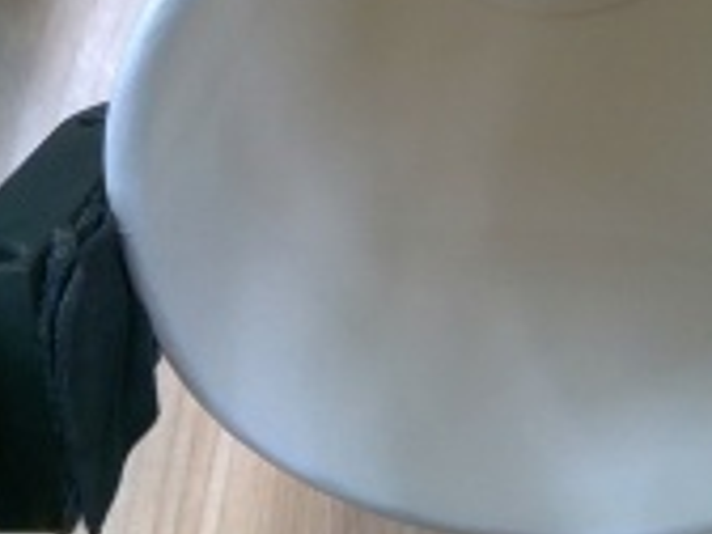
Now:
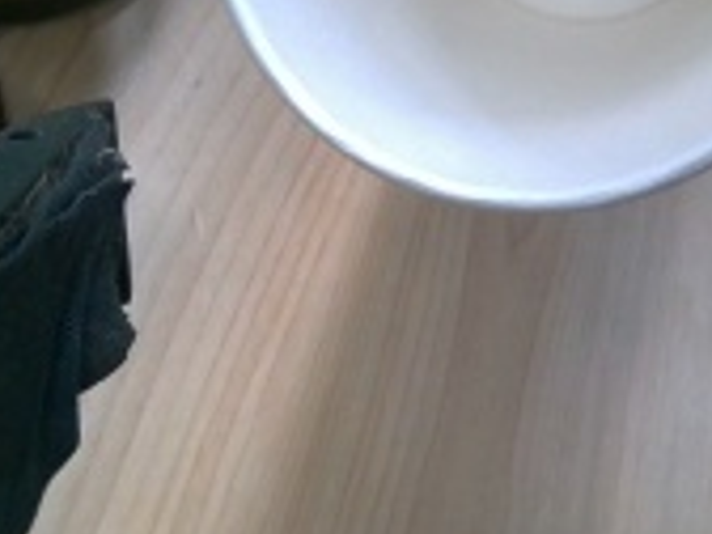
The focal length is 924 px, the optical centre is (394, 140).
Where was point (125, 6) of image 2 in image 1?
out of view
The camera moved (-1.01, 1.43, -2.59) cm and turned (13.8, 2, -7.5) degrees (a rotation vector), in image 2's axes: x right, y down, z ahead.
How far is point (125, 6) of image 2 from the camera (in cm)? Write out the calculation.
In image 1: out of view, so can't triangulate
Depth by eye ≈ 25.3 cm
